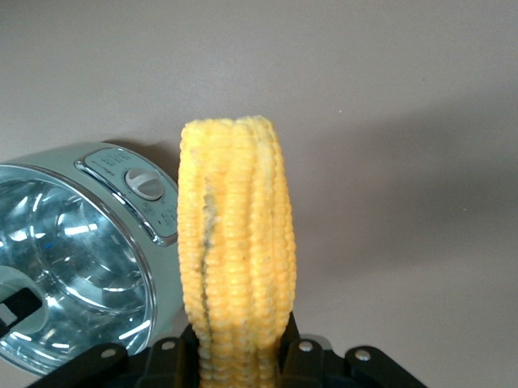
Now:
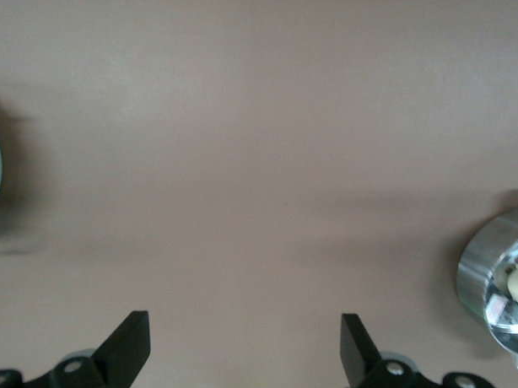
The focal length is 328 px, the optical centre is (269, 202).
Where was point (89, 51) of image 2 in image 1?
[271, 46]
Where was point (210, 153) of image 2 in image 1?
[474, 140]
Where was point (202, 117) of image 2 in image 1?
[456, 88]
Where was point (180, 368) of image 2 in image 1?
out of view
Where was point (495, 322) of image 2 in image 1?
out of view
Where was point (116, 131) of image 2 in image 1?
[327, 144]
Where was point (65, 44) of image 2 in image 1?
[238, 46]
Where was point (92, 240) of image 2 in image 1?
[316, 293]
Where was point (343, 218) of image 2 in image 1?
out of view
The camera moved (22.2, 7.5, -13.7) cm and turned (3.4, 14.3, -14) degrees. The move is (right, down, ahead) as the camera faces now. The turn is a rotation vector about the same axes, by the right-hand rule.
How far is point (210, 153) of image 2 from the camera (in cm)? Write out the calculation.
In image 1: (474, 140)
Lens distortion: small
Without the rotation = (474, 140) rotated by (-3.4, -14.3, 14) degrees = (379, 202)
Parallax in x = 379 - 210 = 169 px
Pixels from centre = 379 - 269 = 110 px
Depth = (focal length * move right - pixels from centre * move ahead) / parallax = (328 * 22.2 - 110 * (-13.7)) / 169 = (7281.6 - (-1507)) / 169 = 8788.6 / 169 = 52.0 cm
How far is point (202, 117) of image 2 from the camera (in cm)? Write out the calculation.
In image 1: (456, 88)
Lens distortion: small
Without the rotation = (456, 88) rotated by (-3.4, -14.3, 14) degrees = (375, 153)
Parallax in x = 375 - 202 = 173 px
Pixels from centre = 375 - 269 = 106 px
Depth = (focal length * move right - pixels from centre * move ahead) / parallax = (328 * 22.2 - 106 * (-13.7)) / 173 = (7281.6 - (-1452.2)) / 173 = 8733.8 / 173 = 50.5 cm
